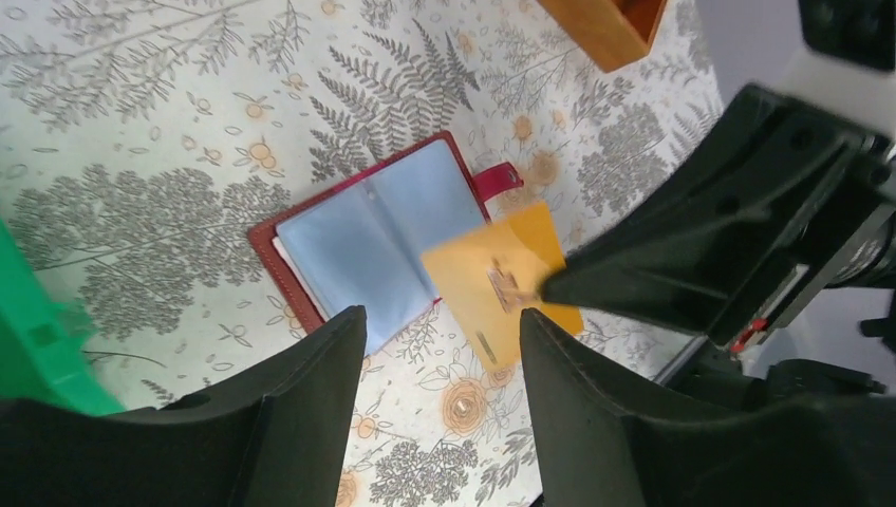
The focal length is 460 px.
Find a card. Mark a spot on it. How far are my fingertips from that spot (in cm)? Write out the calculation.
Where the fingertips would meet: at (443, 315), depth ≈ 14.9 cm
Card: at (489, 266), depth ≈ 18.8 cm
Forward = object depth - fingertip depth = 18.8 - 14.9 = 3.9 cm
Right of the fingertips ≈ 1.8 cm
Down from the fingertips ≈ -1.5 cm
Straight-line distance = √(forward² + right² + down²) = √(3.9² + 1.8² + (-1.5)²) = 4.5 cm
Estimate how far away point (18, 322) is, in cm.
14.9
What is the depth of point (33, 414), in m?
0.034
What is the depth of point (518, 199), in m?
0.375
